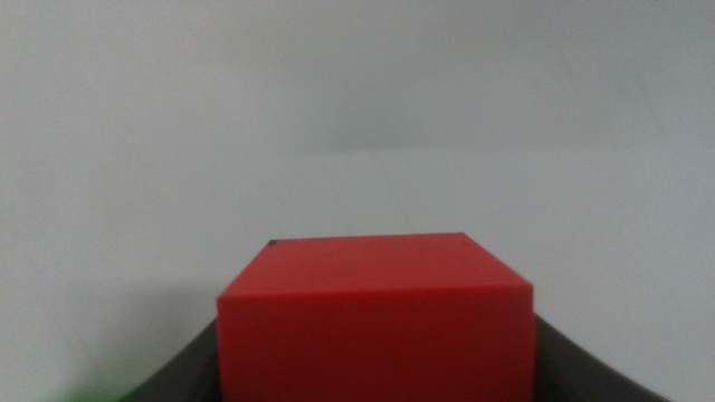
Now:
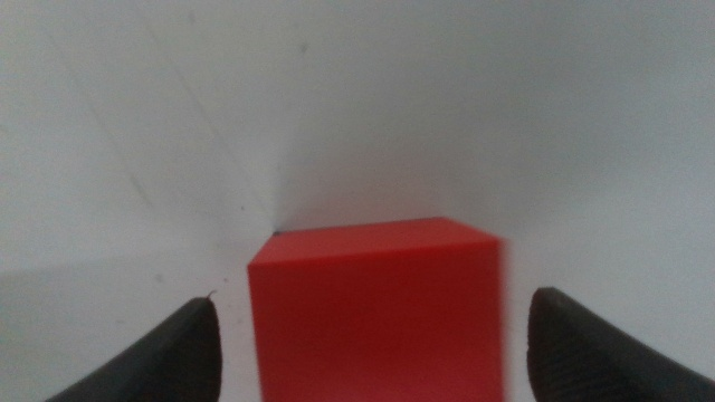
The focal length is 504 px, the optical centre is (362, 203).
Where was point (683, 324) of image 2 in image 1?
[700, 372]
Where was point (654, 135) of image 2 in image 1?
[691, 240]
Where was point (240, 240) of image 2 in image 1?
hidden
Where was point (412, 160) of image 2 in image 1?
[532, 235]
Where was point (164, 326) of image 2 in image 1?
on the gripper
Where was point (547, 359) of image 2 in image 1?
on the gripper
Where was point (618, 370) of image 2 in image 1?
on the gripper
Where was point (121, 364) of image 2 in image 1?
on the gripper
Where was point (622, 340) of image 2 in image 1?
on the gripper
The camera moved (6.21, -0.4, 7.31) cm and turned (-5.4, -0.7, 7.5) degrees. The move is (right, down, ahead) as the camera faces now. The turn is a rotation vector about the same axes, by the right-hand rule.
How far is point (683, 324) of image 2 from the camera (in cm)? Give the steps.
In image 1: (700, 372)
Lens distortion: small
With the camera's turn undone = (700, 372) rotated by (5.4, 0.7, -7.5) degrees = (717, 277)
Disparity in y = 277 - 324 = -47 px
Pixels from centre = 277 - 203 = 74 px
Depth = (focal length * move down - pixels from centre * move ahead) / disparity = (504 * (-0.4) - 74 * 7.31) / (-47) = (-201.6 - 540.94) / (-47) = -742.54 / (-47) = 15.8 cm
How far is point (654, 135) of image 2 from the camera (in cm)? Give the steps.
In image 1: (691, 240)
Lens distortion: small
With the camera's turn undone = (691, 240) rotated by (5.4, 0.7, -7.5) degrees = (699, 149)
Disparity in x = 699 - 654 = 45 px
Pixels from centre = 699 - 362 = 337 px
Depth = (focal length * move right - pixels from centre * move ahead) / disparity = (504 * 6.21 - 337 * 7.31) / 45 = (3129.84 - 2463.47) / 45 = 666.37 / 45 = 14.8 cm
